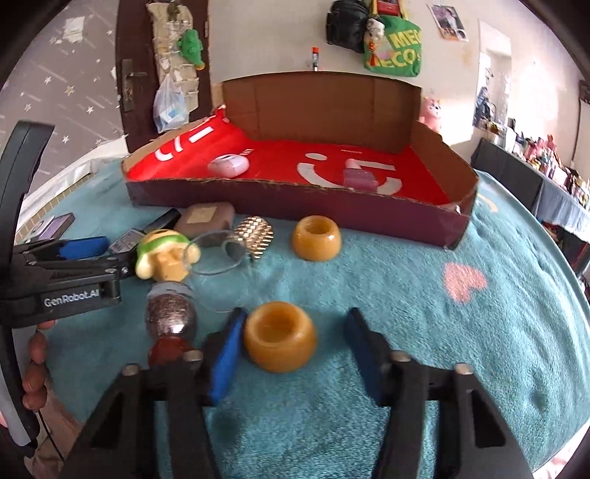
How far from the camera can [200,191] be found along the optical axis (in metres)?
0.185

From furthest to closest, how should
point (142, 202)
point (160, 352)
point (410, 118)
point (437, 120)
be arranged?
1. point (437, 120)
2. point (410, 118)
3. point (142, 202)
4. point (160, 352)

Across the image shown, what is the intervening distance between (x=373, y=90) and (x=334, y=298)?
1.155 feet

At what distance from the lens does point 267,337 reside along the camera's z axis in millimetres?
103

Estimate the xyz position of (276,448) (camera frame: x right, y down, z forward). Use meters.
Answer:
(-0.009, 0.084, 0.072)

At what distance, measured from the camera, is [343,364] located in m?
0.104

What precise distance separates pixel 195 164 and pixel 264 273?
23.6 cm

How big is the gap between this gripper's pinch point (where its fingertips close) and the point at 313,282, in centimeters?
2.8

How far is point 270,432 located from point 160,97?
1.234 metres

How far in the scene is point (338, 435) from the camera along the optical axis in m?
0.076

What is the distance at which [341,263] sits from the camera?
0.159m

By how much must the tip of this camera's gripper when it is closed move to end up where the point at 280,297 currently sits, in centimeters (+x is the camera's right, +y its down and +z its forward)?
(-1.1, -1.1, 0.8)

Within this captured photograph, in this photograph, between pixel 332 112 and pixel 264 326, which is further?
pixel 332 112

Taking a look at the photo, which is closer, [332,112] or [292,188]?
[292,188]

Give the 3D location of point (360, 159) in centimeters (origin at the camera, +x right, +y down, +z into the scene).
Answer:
(10.2, -15.3, 32.4)

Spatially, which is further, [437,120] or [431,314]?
[437,120]

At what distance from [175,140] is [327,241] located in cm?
28.6

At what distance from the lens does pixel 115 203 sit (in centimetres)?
24.8

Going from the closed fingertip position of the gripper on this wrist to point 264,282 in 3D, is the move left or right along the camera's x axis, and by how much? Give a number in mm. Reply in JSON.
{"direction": "left", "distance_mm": 21}

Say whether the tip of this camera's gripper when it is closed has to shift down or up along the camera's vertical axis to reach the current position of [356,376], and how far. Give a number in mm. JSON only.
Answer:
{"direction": "down", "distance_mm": 24}

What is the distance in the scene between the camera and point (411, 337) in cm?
11.3

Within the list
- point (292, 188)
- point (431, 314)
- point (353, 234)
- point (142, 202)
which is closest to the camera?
point (431, 314)

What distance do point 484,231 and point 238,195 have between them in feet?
0.875

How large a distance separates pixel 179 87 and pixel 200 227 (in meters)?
1.085

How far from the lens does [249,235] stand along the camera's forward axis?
15.0cm

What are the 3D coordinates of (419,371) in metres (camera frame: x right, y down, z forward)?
(0.043, 0.040, 0.062)

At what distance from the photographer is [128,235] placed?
0.517 feet
